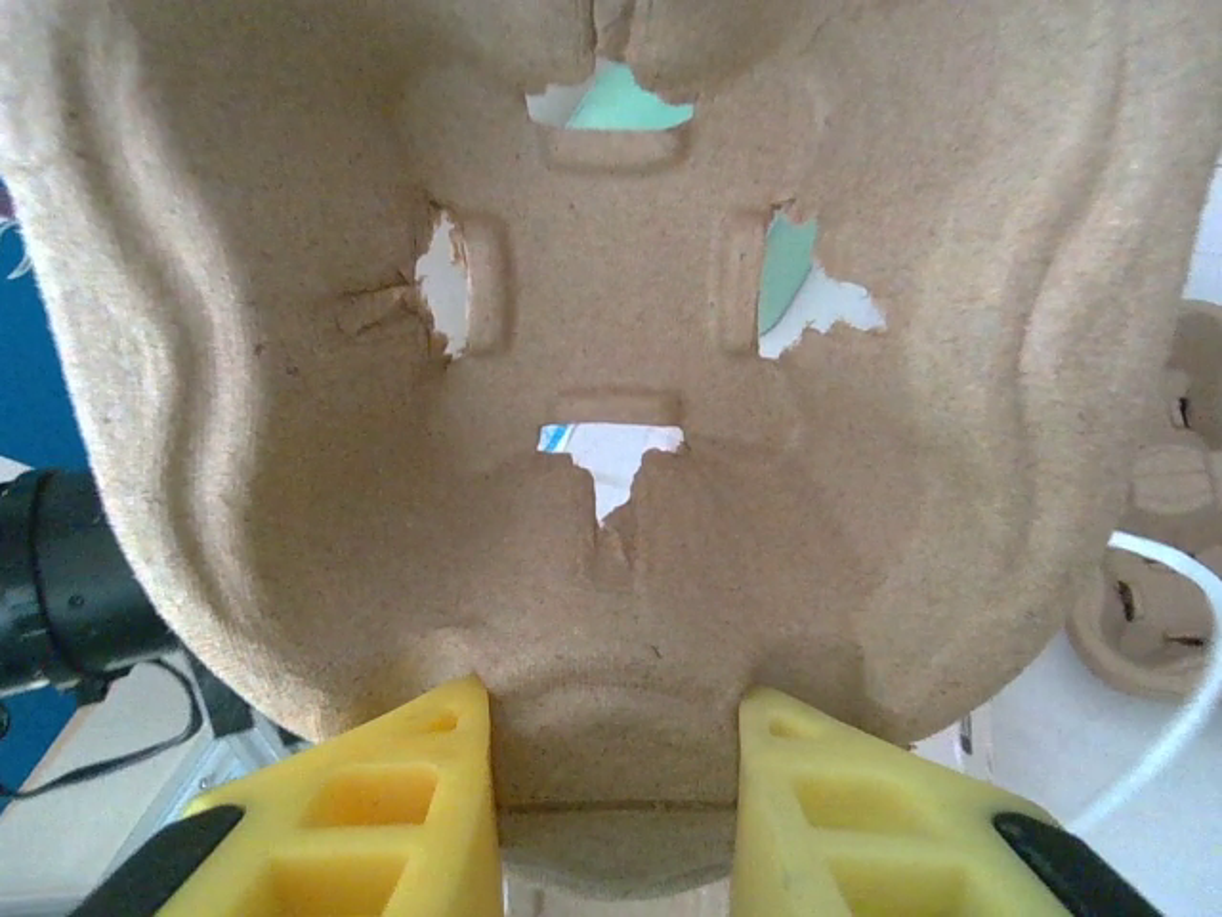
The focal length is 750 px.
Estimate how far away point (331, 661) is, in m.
0.086
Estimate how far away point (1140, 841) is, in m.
0.387
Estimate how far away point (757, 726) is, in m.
0.080
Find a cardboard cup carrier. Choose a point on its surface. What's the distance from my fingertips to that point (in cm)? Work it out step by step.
Where the fingertips would meet: pixel (618, 727), depth ≈ 9.4 cm
Cardboard cup carrier: pixel (573, 344), depth ≈ 11.2 cm
Forward = object depth − fingertip depth = 11.2 − 9.4 = 1.8 cm
Right of the fingertips ≈ -0.6 cm
Down from the fingertips ≈ -5.1 cm
Straight-line distance = √(forward² + right² + down²) = √(1.8² + (-0.6)² + (-5.1)²) = 5.4 cm
